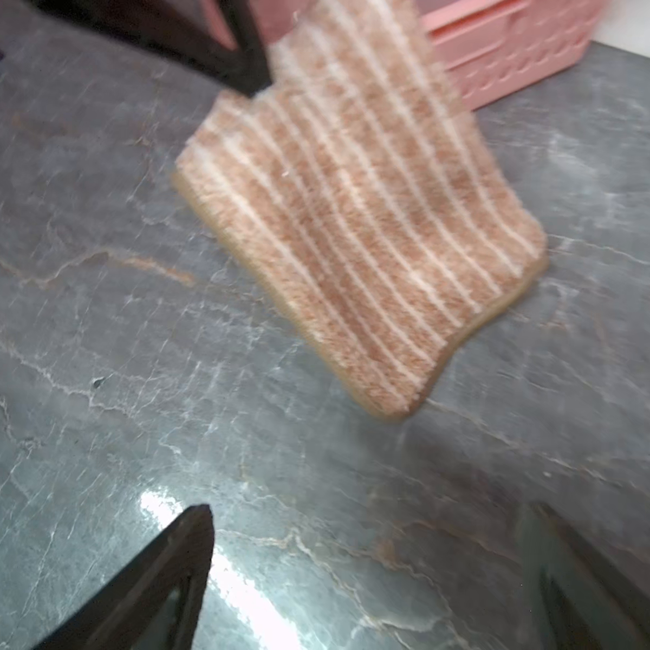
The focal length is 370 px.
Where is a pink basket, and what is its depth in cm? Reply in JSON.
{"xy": [505, 44], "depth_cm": 23.3}
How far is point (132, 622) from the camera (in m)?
0.065
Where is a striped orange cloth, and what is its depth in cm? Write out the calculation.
Pixel: (339, 177)
Edges: (271, 67), (486, 320)
Span in the image = √((486 - 271)² + (320 - 67)²) = 332 px
Actual span ≈ 16.0 cm
Depth = focal length · actual span / span in the image = 370 · 16.0 / 332 = 17.8 cm
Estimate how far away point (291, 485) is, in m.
0.191
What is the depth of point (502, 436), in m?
0.191
